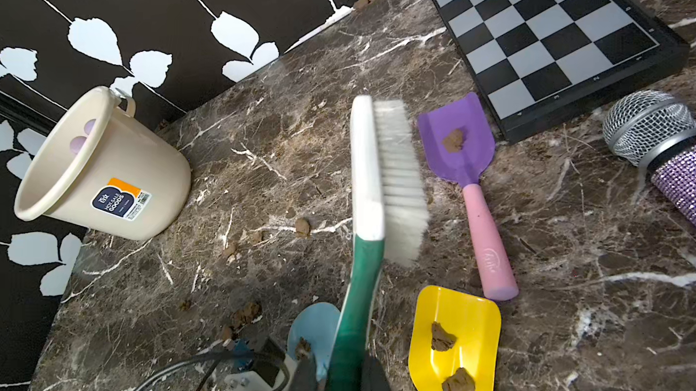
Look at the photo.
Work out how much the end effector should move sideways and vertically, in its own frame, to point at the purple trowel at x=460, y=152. 12.7 centimetres right, 4.1 centimetres down
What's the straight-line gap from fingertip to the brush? 5.1 centimetres
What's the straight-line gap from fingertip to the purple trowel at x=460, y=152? 29.3 centimetres
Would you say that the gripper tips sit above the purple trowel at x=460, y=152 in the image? no
